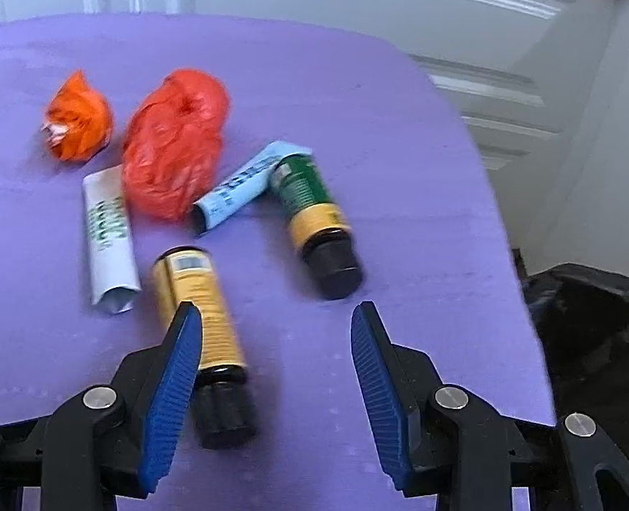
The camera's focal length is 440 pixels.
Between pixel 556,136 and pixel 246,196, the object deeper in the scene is pixel 556,136.
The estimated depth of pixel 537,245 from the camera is 87.2 cm.
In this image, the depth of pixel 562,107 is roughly 69.2 cm.
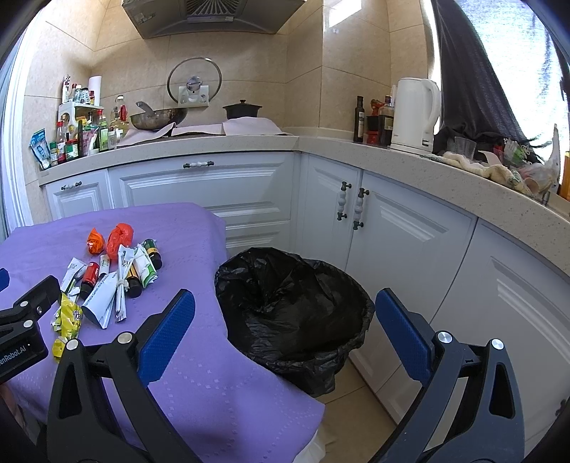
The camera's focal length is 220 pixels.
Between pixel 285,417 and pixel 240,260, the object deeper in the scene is pixel 240,260.
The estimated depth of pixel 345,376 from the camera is 69.2 cm.
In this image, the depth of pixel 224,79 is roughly 107.9 cm.
